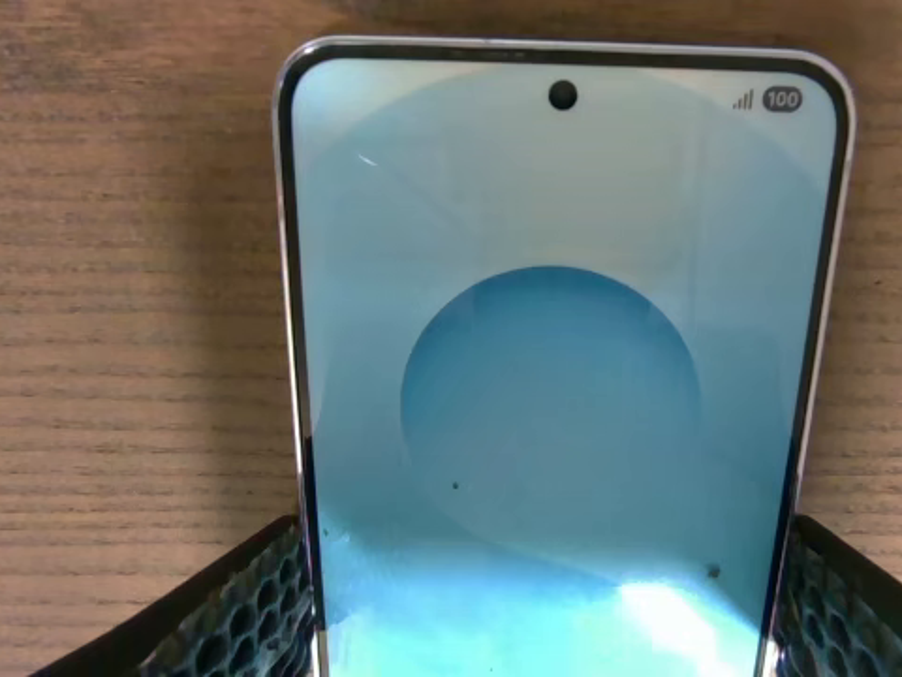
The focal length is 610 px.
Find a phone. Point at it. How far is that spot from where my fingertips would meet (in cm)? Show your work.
Where the fingertips would meet: at (530, 555), depth ≈ 9.5 cm
Phone: at (551, 339), depth ≈ 7.9 cm
Forward = object depth - fingertip depth = 7.9 - 9.5 = -1.6 cm
Right of the fingertips ≈ 0.3 cm
Down from the fingertips ≈ -3.4 cm
Total distance = √(forward² + right² + down²) = √((-1.6)² + 0.3² + (-3.4)²) = 3.8 cm
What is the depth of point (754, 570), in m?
0.089
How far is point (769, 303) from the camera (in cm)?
7.9
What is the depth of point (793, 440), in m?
0.084
